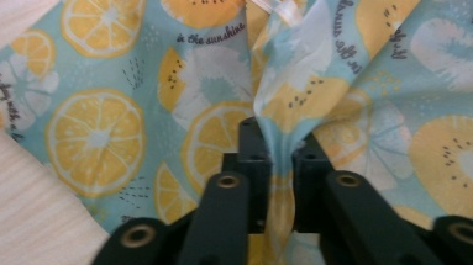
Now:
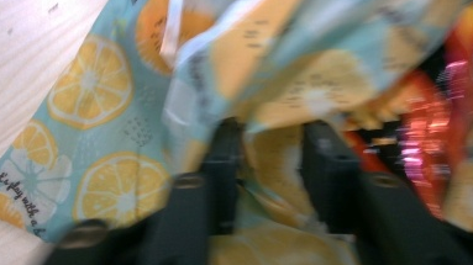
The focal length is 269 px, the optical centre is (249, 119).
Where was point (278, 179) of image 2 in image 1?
hidden
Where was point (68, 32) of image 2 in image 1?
hidden
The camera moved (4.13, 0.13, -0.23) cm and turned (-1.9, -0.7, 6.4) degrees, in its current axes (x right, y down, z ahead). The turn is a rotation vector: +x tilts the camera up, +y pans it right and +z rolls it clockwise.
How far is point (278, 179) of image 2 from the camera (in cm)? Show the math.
Same point in image 1: hidden, so can't triangulate
Estimated depth ≈ 10.9 cm
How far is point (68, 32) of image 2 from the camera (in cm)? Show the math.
Same point in image 1: hidden, so can't triangulate
Estimated depth ≈ 18.6 cm
